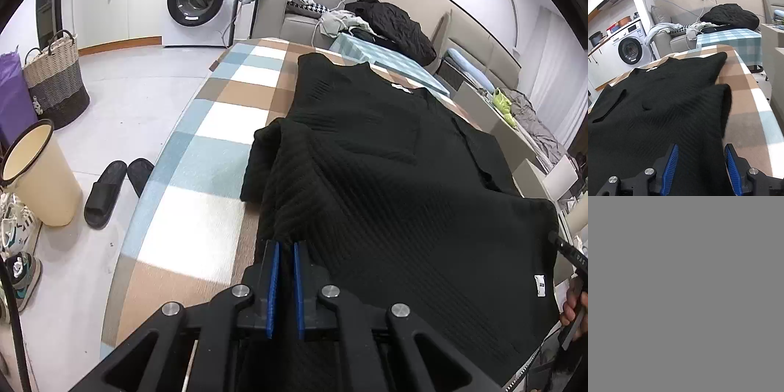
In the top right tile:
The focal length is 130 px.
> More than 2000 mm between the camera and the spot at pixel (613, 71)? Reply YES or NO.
YES
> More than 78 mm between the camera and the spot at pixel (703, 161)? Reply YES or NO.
YES
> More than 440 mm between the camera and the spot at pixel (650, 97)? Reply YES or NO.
NO
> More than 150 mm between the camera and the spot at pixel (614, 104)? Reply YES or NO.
YES
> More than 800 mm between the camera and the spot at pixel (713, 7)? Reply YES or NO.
YES
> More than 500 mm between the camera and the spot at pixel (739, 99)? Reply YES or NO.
NO
